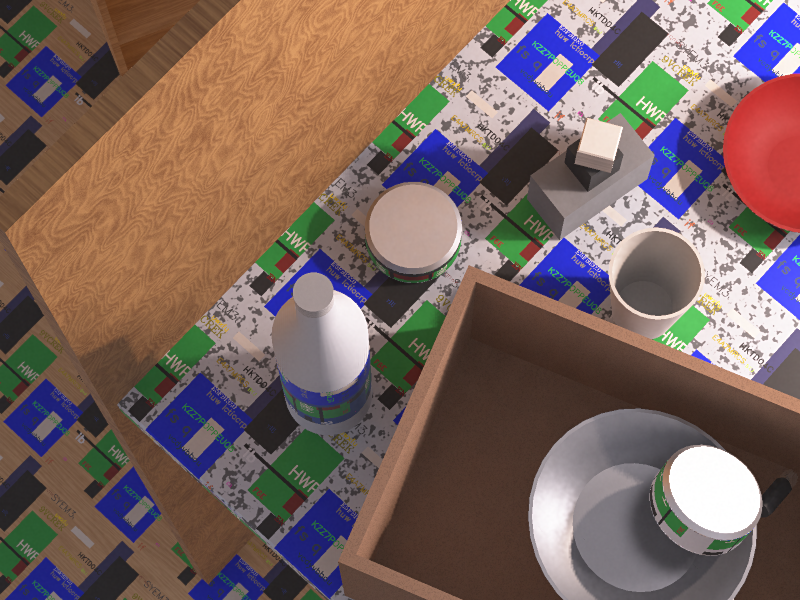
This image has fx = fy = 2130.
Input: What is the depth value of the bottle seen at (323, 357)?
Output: 1.64 m.
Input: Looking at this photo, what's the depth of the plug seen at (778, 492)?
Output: 1.72 m.
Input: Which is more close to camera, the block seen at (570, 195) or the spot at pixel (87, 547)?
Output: The block seen at (570, 195).
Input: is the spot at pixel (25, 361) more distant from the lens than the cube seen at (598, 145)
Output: Yep.
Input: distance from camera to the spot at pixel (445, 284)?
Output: 1.88 m.
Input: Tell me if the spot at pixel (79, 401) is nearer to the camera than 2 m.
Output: Nope.
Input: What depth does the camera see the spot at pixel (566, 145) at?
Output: 1.92 m.
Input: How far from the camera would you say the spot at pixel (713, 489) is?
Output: 1.67 m.
